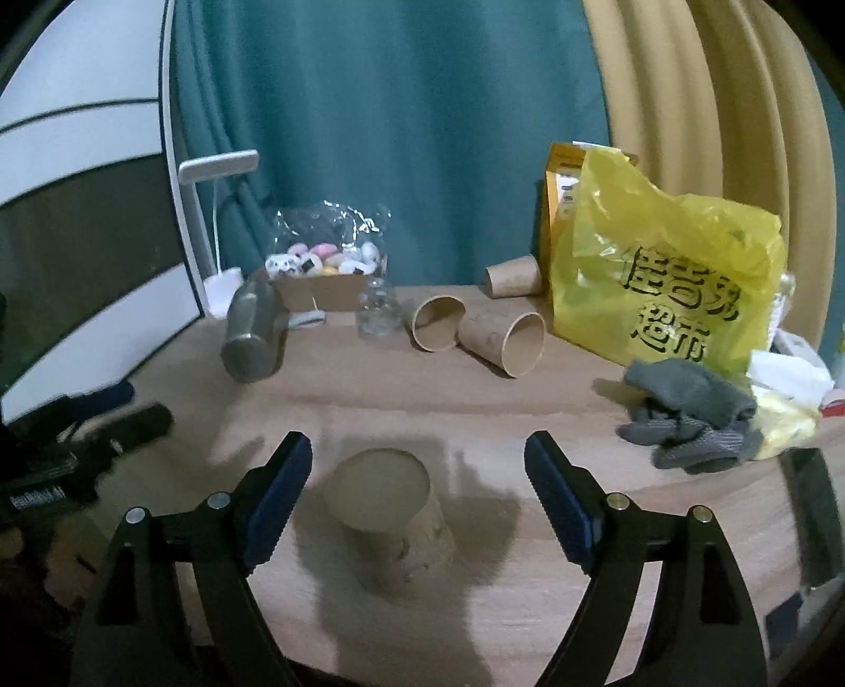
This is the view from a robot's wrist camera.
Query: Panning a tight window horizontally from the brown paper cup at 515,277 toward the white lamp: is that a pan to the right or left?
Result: left
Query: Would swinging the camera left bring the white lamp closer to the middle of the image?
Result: yes
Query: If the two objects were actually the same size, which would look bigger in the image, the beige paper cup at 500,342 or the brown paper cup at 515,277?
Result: the beige paper cup
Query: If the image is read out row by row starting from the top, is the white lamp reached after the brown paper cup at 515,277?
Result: no
